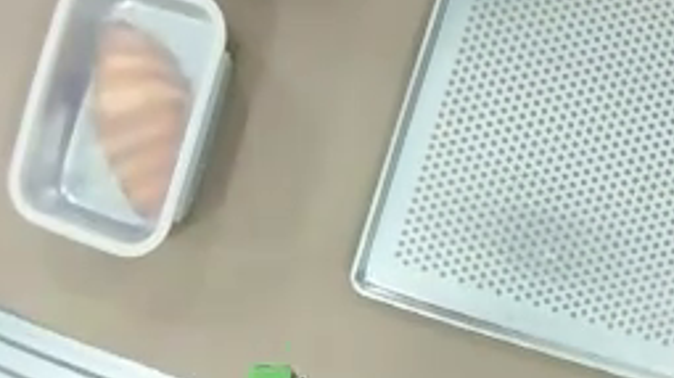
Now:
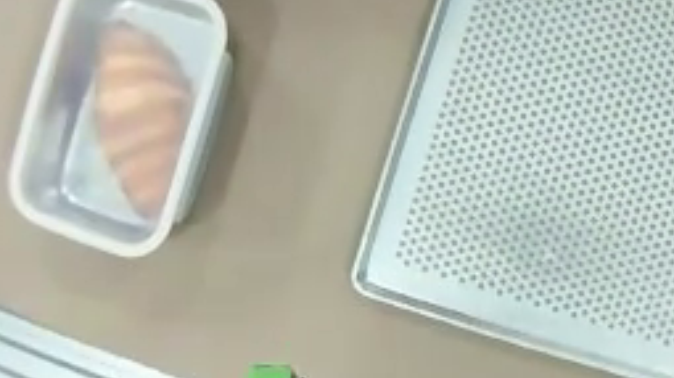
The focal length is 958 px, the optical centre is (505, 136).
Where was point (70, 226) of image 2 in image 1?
[69, 226]
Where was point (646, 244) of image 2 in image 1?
[645, 244]
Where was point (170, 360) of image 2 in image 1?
[169, 360]
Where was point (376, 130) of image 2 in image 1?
[375, 131]
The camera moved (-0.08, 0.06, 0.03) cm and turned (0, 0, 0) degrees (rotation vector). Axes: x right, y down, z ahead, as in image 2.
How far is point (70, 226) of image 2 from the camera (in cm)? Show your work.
Same point in image 1: (69, 226)
Lens distortion: too large to triangulate
Estimated depth ≈ 62.9 cm
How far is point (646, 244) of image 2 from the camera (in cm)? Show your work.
Same point in image 1: (645, 244)
Lens distortion: small
Without the rotation = (645, 244) rotated by (0, 0, 0) degrees = (645, 244)
Disparity in x = 645 − 646 = -1 px, too small to triangulate
Estimated depth ≈ 67.8 cm
